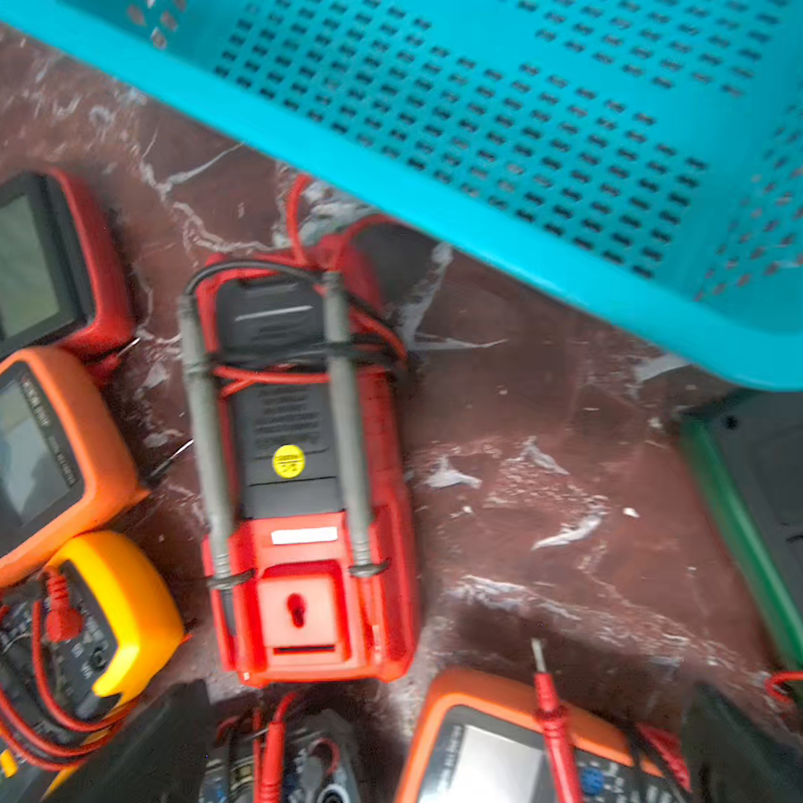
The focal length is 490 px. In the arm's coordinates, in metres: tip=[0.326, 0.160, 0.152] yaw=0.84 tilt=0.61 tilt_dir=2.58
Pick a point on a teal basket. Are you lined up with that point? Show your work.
Teal basket: pixel (732, 170)
Going straight down, the gripper lands at: (473, 585)
Error right in the image ≈ 0.120 m
Error up in the image ≈ 0.178 m
Image right, in the arm's axes = (cos(yaw), sin(yaw)) = (cos(0.84), sin(0.84)) = (0.667, 0.745)
Image up, in the arm's axes = (-sin(yaw), cos(yaw)) = (-0.745, 0.667)
Move = error right * image right + error up * image up = 0.120 * (0.667, 0.745) + 0.178 * (-0.745, 0.667) = (-0.053, 0.208) m
Goal = tip + move = (0.326, 0.160) + (-0.053, 0.208) = (0.273, 0.368) m
Length of the move = sqrt((-0.053)^2 + 0.208^2) = 0.215 m
Lined up (within 0.02 m)? 0.215 >= 0.02, so no
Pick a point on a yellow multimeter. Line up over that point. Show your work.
Yellow multimeter: pixel (79, 645)
Going straight down, the gripper lands at: (473, 585)
Error right in the image ≈ -0.167 m
Error up in the image ≈ -0.021 m
Image right, in the arm's axes = (cos(yaw), sin(yaw)) = (cos(0.84), sin(0.84)) = (0.667, 0.745)
Image up, in the arm's axes = (-sin(yaw), cos(yaw)) = (-0.745, 0.667)
Move = error right * image right + error up * image up = -0.167 * (0.667, 0.745) + (-0.021) * (-0.745, 0.667) = (-0.096, -0.138) m
Goal = tip + move = (0.326, 0.160) + (-0.096, -0.138) = (0.230, 0.022) m
Length of the move = sqrt((-0.096)^2 + (-0.138)^2) = 0.168 m
Lined up before the move (within 0.02 m)? 0.168 >= 0.02, so no
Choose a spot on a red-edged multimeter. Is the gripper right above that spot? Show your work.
Red-edged multimeter: pixel (6, 276)
Going straight down, the gripper lands at: (473, 585)
Error right in the image ≈ -0.226 m
Error up in the image ≈ 0.137 m
Image right, in the arm's axes = (cos(yaw), sin(yaw)) = (cos(0.84), sin(0.84)) = (0.667, 0.745)
Image up, in the arm's axes = (-sin(yaw), cos(yaw)) = (-0.745, 0.667)
Move = error right * image right + error up * image up = -0.226 * (0.667, 0.745) + 0.137 * (-0.745, 0.667) = (-0.253, -0.077) m
Goal = tip + move = (0.326, 0.160) + (-0.253, -0.077) = (0.073, 0.083) m
Length of the move = sqrt((-0.253)^2 + (-0.077)^2) = 0.264 m
Lined up (within 0.02 m)? 0.264 >= 0.02, so no
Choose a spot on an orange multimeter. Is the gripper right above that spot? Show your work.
Orange multimeter: pixel (16, 469)
Going straight down, the gripper lands at: (473, 585)
Error right in the image ≈ -0.203 m
Error up in the image ≈ 0.049 m
Image right, in the arm's axes = (cos(yaw), sin(yaw)) = (cos(0.84), sin(0.84)) = (0.667, 0.745)
Image up, in the arm's axes = (-sin(yaw), cos(yaw)) = (-0.745, 0.667)
Move = error right * image right + error up * image up = -0.203 * (0.667, 0.745) + 0.049 * (-0.745, 0.667) = (-0.172, -0.119) m
Goal = tip + move = (0.326, 0.160) + (-0.172, -0.119) = (0.154, 0.041) m
Length of the move = sqrt((-0.172)^2 + (-0.119)^2) = 0.209 m
Lined up (within 0.02 m)? 0.209 >= 0.02, so no
